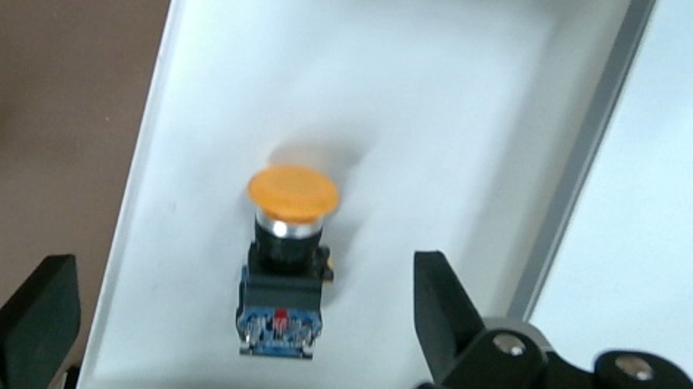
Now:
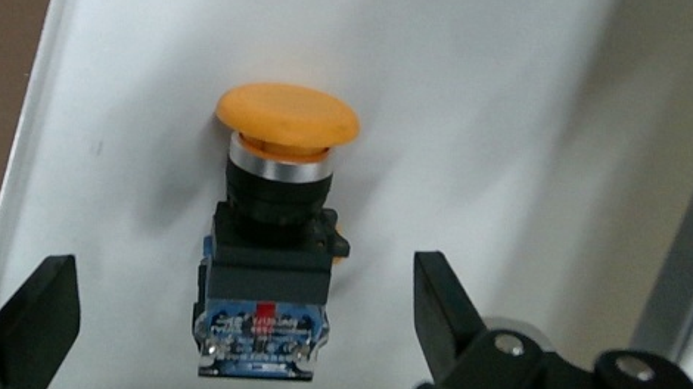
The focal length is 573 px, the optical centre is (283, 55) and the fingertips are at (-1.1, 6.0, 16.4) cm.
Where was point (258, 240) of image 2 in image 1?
[275, 270]
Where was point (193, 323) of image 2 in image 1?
[236, 321]
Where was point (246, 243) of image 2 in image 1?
[267, 272]
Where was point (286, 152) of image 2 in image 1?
[291, 218]
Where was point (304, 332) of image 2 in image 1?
[306, 327]
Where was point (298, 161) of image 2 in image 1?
[298, 222]
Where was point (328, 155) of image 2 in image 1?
[317, 219]
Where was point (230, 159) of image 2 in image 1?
[257, 220]
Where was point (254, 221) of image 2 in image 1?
[272, 259]
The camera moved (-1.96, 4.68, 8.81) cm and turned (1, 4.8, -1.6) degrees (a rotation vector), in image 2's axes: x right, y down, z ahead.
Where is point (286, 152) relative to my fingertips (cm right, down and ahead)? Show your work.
Match in image 1: (291, 218)
Lens distortion: small
Corrected for the turn = (291, 218) rotated by (-1, -4.8, 1.6) degrees = (238, 229)
Shift in y = 229 − 152 = 77 px
Pixels from centre = 229 − 55 = 174 px
Depth = (focal length × move down − pixels from centre × move ahead) / shift = (573 × 4.68 − 174 × 8.81) / 77 = (2681.64 − 1532.94) / 77 = 1148.7 / 77 = 14.9 cm
Right of the camera = (x − centre x) × depth / focal length = (286 − 283) × 14.9 / 573 = 0.1 cm
Down from the camera = (y − centre y) × depth / focal length = (152 − 55) × 14.9 / 573 = 2.5 cm
From the fingertips = (right, down, depth) − fingertips = (0.1, 2.5, 14.9) − (-1.1, 6.0, 16.4) = (1.2, -3.5, -1.5) cm
Would the fingertips close on that exact spot? no
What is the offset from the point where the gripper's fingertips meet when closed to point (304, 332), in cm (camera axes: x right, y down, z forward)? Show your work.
Match in image 1: (306, 327)
Lens distortion: small
Corrected for the turn = (306, 327) rotated by (-1, -4.8, 1.6) degrees = (250, 339)
Shift in x = 250 − 304 = -54 px
Pixels from centre = 250 − 283 = -33 px
Depth = (focal length × move right − pixels from centre × move ahead) / shift = (573 × (-1.96) − (-33) × 8.81) / (-54) = (-1123.08 − (-290.73)) / (-54) = -832.35 / (-54) = 15.4 cm
Right of the camera = (x − centre x) × depth / focal length = (304 − 283) × 15.4 / 573 = 0.6 cm
Down from the camera = (y − centre y) × depth / focal length = (332 − 55) × 15.4 / 573 = 7.4 cm
From the fingertips = (right, down, depth) − fingertips = (0.6, 7.4, 15.4) − (-1.1, 6.0, 16.4) = (1.7, 1.4, -1.0) cm
Would the fingertips close on that exact spot? maybe
